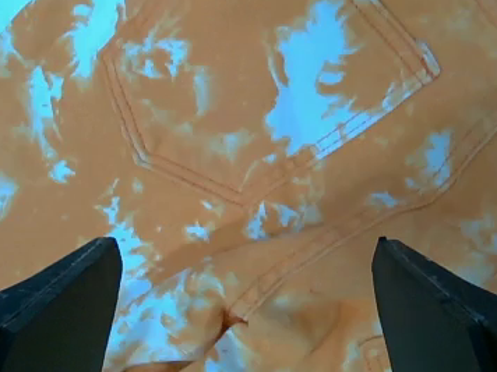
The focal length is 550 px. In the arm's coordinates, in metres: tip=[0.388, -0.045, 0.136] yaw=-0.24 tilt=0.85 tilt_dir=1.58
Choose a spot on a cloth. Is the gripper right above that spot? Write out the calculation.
Cloth: at (327, 48)
Spot straight below the gripper: (315, 208)
Gap right in the image ≈ 0.005 m
Gap up in the image ≈ 0.076 m
Image right, in the arm's axes = (cos(yaw), sin(yaw)) = (cos(-0.24), sin(-0.24)) = (0.971, -0.238)
Image up, in the arm's axes = (-sin(yaw), cos(yaw)) = (0.238, 0.971)
Move = gap right × image right + gap up × image up = 0.005 × (0.971, -0.238) + 0.076 × (0.238, 0.971) = (0.023, 0.073) m
New position = tip + move = (0.388, -0.045) + (0.023, 0.073) = (0.411, 0.028) m
Length of the move = √(0.023² + 0.073²) = 0.077 m
Lined up (within 0.02 m)? 0.077 ≥ 0.02, so no
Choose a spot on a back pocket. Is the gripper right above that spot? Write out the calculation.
Back pocket: at (263, 57)
Spot straight below the gripper: (315, 208)
Gap right in the image ≈ -0.027 m
Gap up in the image ≈ 0.074 m
Image right, in the arm's axes = (cos(yaw), sin(yaw)) = (cos(-0.24), sin(-0.24)) = (0.971, -0.238)
Image up, in the arm's axes = (-sin(yaw), cos(yaw)) = (0.238, 0.971)
Move = gap right × image right + gap up × image up = -0.027 × (0.971, -0.238) + 0.074 × (0.238, 0.971) = (-0.009, 0.078) m
New position = tip + move = (0.388, -0.045) + (-0.009, 0.078) = (0.379, 0.033) m
Length of the move = √((-0.009)² + 0.078²) = 0.079 m
Lined up (within 0.02 m)? 0.079 ≥ 0.02, so no
